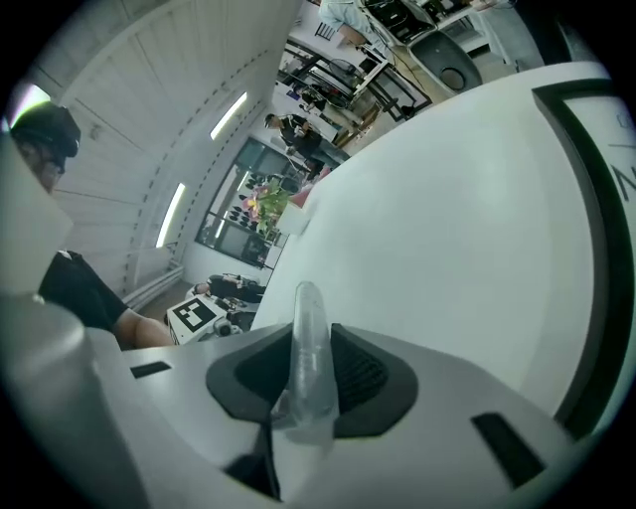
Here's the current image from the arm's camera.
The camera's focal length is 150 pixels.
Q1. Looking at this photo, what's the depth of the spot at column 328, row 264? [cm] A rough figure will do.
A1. Depth: 21cm.

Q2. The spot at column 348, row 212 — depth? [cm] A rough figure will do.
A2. 22cm or so.

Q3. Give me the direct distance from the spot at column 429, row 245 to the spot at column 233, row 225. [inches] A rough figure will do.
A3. Just about 180in.

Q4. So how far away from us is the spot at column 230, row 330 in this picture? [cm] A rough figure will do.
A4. The spot at column 230, row 330 sits about 20cm away.

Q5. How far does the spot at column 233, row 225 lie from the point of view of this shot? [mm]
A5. It's about 3842mm away.

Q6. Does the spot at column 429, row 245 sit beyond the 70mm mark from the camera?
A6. yep

